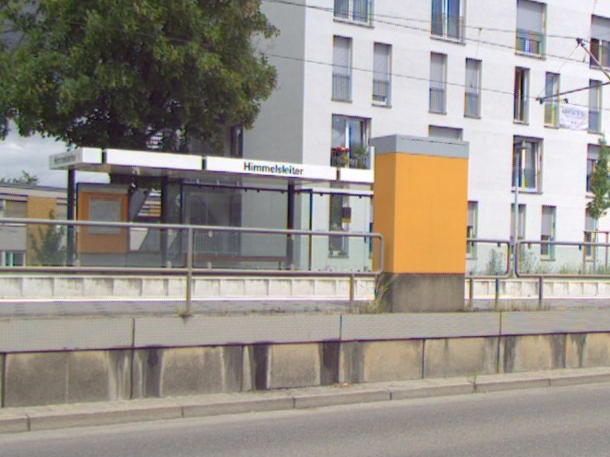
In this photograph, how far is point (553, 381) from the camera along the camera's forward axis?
11.0 m

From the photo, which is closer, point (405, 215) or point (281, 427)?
point (281, 427)

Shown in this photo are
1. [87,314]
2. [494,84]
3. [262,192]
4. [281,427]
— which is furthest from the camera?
[494,84]

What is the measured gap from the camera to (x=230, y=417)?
8491 millimetres

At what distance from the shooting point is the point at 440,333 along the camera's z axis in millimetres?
10892

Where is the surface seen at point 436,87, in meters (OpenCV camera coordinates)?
(5.71, -5.87, 39.38)

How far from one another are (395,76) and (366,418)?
30.6 meters

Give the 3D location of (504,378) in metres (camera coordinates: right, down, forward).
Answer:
(2.40, 1.73, 10.79)

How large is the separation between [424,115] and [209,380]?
30.8 metres

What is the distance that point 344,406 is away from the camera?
9007 millimetres

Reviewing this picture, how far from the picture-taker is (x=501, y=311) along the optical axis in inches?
448

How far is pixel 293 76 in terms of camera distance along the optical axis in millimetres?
35888

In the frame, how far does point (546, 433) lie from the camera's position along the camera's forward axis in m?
7.78

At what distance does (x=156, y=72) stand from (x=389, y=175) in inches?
564

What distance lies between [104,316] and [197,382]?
3.95ft

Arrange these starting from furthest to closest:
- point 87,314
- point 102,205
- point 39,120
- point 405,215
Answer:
point 39,120 > point 102,205 > point 405,215 > point 87,314

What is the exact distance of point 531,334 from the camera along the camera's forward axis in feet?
38.3

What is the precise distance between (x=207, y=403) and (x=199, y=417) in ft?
0.71

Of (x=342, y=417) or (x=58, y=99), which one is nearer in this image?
(x=342, y=417)

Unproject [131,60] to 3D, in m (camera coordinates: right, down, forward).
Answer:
(-4.23, -3.93, 22.50)

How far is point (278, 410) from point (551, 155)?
119ft

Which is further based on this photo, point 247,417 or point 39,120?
point 39,120

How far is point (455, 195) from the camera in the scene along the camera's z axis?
36.2ft
